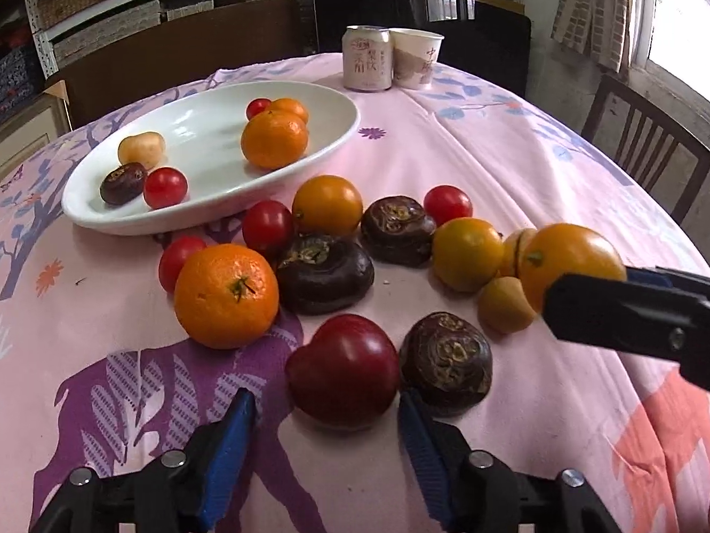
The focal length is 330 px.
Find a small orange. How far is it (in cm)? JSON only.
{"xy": [225, 294], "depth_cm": 11.9}
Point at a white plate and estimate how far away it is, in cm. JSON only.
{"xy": [201, 128], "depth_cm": 28.2}
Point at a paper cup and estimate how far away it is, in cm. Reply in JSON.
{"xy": [415, 48], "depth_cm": 29.9}
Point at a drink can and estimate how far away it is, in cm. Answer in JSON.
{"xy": [367, 51], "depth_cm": 29.9}
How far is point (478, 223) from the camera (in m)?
0.144
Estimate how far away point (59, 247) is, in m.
0.198
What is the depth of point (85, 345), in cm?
14.8
